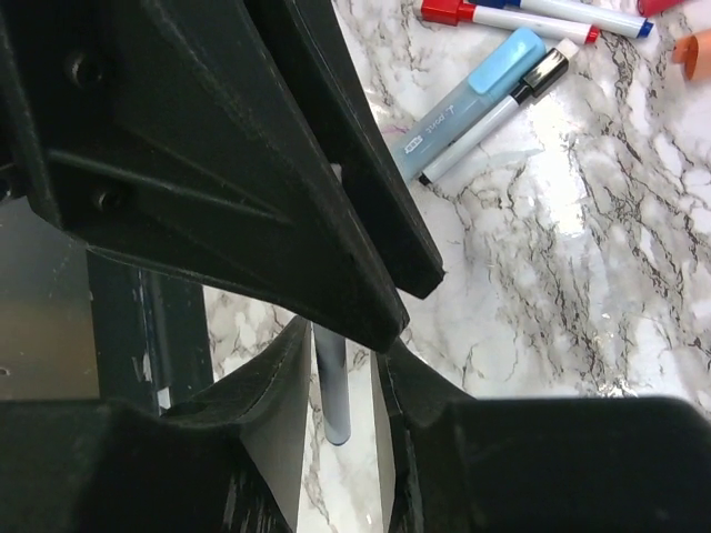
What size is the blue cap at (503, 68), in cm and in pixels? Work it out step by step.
Actual size ≈ 4.4 cm
Edge pixels: (478, 94), (536, 36)
Size in the image = √((536 − 478)² + (94 − 36)²) = 82 px
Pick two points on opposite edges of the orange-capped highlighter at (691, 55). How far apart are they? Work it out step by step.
Actual size ≈ 2.1 cm
Edge pixels: (691, 36), (691, 79)
Size in the image = 79 − 36 = 43 px
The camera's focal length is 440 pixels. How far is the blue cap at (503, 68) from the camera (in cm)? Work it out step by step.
Distance = focal length × actual size ÷ size in the image = 440 × 4.4 ÷ 82 = 23.6 cm
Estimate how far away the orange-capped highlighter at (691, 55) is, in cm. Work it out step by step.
Distance = focal length × actual size ÷ size in the image = 440 × 2.1 ÷ 43 = 21.5 cm
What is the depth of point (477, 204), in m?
0.266
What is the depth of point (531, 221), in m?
0.254
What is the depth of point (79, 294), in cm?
39.1
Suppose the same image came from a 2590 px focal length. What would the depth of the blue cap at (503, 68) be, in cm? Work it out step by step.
Distance = focal length × actual size ÷ size in the image = 2590 × 4.4 ÷ 82 = 139.0 cm
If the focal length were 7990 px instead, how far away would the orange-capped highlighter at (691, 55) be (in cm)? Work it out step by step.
Distance = focal length × actual size ÷ size in the image = 7990 × 2.1 ÷ 43 = 390.2 cm
